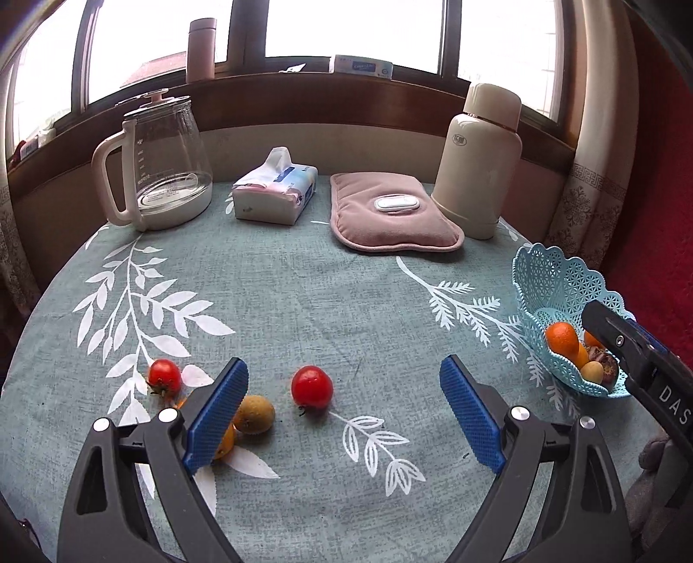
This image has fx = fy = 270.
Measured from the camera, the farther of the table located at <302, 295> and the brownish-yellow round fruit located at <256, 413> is the table.
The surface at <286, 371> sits 18.4 cm from the camera.
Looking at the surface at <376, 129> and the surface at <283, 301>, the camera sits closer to the surface at <283, 301>.
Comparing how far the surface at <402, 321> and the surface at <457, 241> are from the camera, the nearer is the surface at <402, 321>.
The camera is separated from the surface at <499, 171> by 31.3 cm.
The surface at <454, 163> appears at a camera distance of 33.8 cm.
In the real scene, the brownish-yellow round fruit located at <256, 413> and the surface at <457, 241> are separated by 28.8 cm, point to point.
